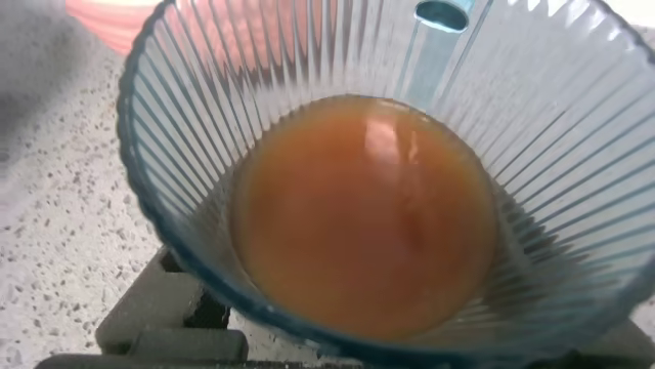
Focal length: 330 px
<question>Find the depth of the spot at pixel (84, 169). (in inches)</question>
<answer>6.6 inches</answer>
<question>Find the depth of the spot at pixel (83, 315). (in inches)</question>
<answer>5.3 inches</answer>
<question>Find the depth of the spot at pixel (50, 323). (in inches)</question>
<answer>5.3 inches</answer>
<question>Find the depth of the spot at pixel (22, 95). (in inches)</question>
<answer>7.5 inches</answer>
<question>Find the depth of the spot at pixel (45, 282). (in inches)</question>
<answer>5.6 inches</answer>
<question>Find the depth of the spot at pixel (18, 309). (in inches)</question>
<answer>5.3 inches</answer>
